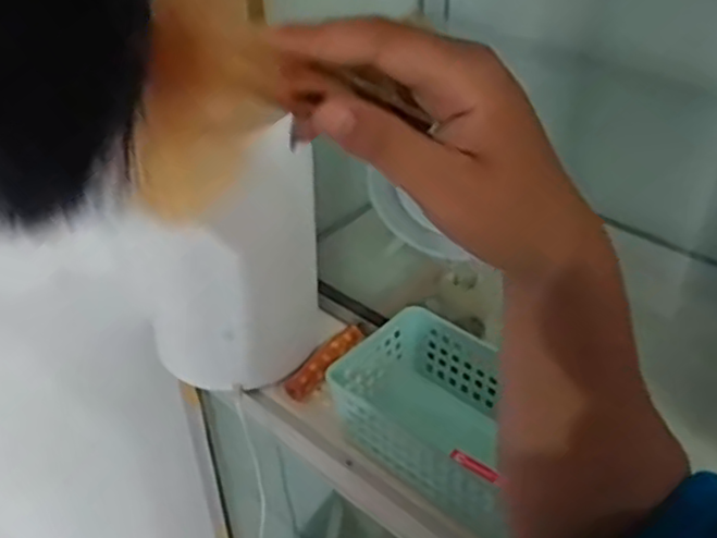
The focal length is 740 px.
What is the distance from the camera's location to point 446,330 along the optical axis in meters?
0.726

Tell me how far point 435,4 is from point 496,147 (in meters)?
0.753

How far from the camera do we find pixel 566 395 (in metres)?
0.360

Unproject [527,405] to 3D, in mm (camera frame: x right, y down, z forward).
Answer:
(83, 67, 368)

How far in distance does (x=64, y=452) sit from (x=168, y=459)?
0.134 metres

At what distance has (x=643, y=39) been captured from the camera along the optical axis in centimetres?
95.2

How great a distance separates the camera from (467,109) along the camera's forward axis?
0.933 feet

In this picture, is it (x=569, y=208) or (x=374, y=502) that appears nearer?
(x=569, y=208)

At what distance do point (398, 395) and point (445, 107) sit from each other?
49.7 centimetres

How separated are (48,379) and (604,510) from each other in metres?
0.630

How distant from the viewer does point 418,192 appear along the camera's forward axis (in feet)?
0.962

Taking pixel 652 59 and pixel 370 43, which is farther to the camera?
pixel 652 59

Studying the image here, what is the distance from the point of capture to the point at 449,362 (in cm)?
74.0

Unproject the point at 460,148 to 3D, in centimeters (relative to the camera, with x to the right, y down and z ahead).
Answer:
(4.0, -4.7, 29.0)

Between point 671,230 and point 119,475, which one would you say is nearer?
point 671,230

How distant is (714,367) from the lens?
70.6 cm

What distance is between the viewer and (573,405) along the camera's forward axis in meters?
0.362

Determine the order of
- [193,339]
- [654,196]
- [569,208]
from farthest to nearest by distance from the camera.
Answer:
[654,196], [193,339], [569,208]

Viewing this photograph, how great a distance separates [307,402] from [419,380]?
11.7cm

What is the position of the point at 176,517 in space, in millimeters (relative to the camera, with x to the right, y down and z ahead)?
(-252, 344, 1024)

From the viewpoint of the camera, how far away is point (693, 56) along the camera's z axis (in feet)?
3.056

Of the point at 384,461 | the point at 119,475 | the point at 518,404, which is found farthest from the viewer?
the point at 119,475

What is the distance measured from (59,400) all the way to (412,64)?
0.697m
